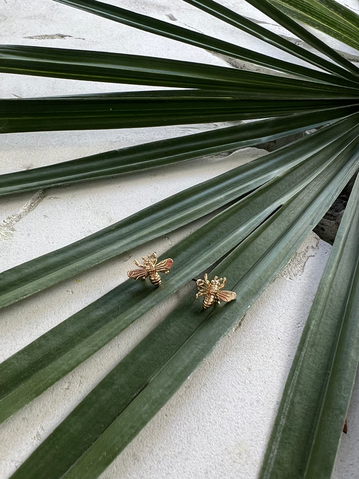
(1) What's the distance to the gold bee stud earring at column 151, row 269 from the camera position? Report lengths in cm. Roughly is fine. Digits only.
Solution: 13
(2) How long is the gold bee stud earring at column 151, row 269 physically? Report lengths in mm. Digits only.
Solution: 12
